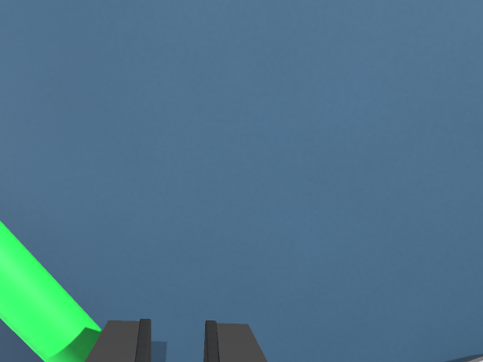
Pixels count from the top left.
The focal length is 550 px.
Comparing pixel <214, 51> with pixel <195, 303>, the fingertips are nearer to pixel <195, 303>.
In this image, pixel <373, 266> sits on the gripper's right.
The up/down offset of pixel <373, 266> from the tool axis, in the gripper frame, is 12 mm up.
